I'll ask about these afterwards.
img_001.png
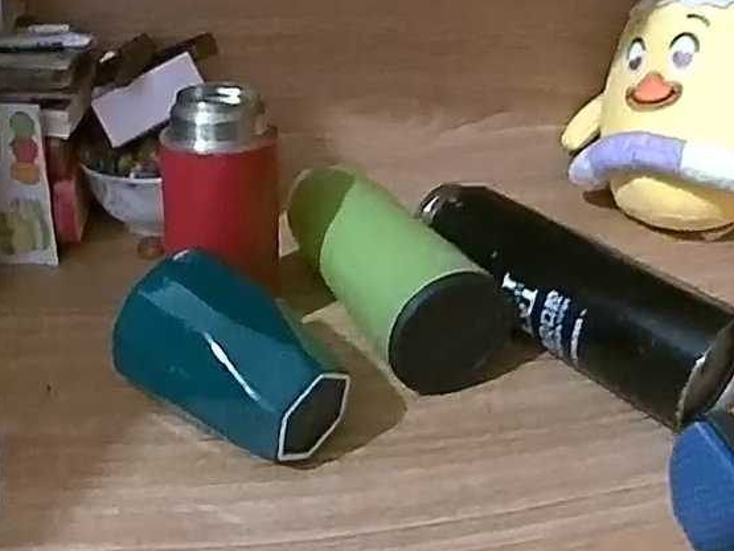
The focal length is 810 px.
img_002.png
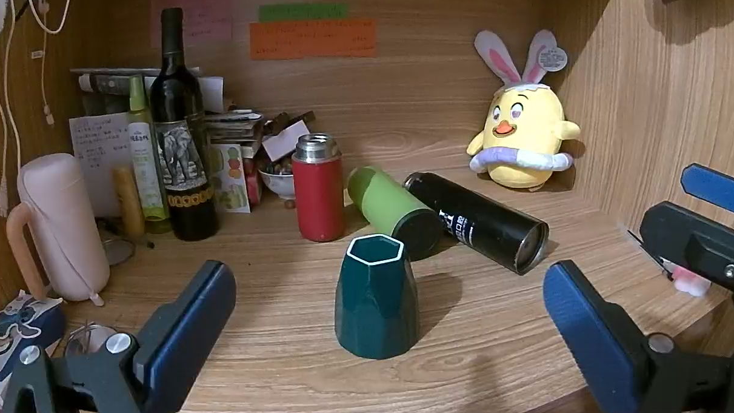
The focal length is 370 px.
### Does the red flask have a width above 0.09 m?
Nope

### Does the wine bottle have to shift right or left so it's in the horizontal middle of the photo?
Right

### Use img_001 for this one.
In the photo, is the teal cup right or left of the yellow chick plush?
Left

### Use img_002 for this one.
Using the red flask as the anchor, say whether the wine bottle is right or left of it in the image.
Left

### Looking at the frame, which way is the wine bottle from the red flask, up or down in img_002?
Up

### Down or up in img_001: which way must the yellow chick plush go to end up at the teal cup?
Down

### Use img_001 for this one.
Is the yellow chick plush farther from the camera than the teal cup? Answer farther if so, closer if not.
Farther

